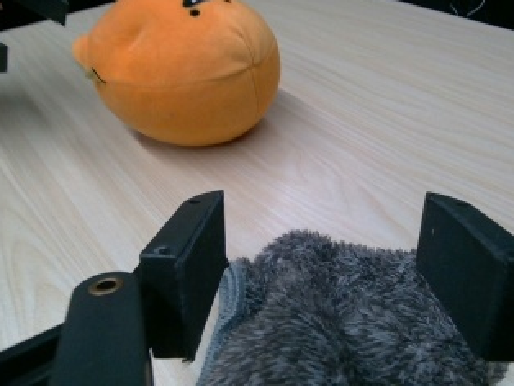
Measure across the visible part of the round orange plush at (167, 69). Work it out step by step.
True size ≈ 13.2 cm
Edges: (85, 69), (279, 69)
Apparent size = 279 - 85 = 194 px
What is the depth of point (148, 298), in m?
0.069
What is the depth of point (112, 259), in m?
0.210
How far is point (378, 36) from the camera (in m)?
0.428
